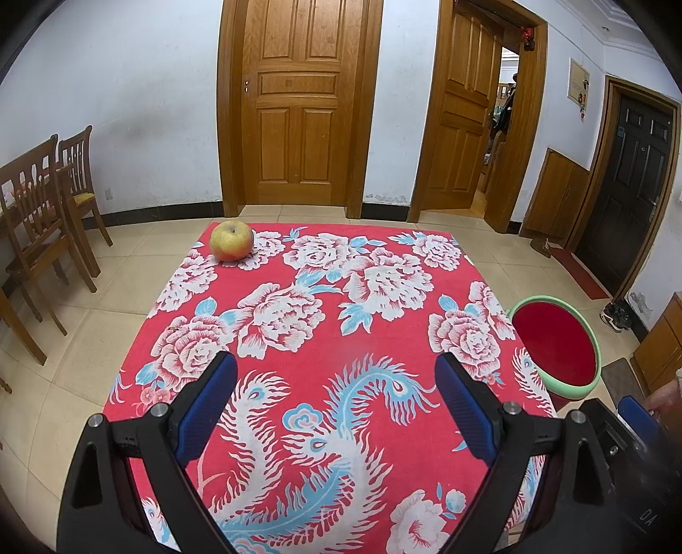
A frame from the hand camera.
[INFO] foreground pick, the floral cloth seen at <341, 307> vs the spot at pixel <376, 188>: floral cloth seen at <341, 307>
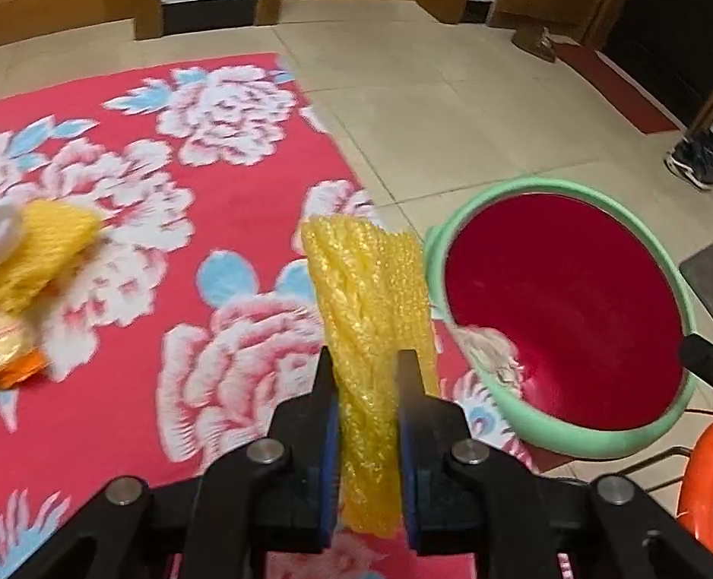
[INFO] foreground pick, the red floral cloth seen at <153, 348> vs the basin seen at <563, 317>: red floral cloth
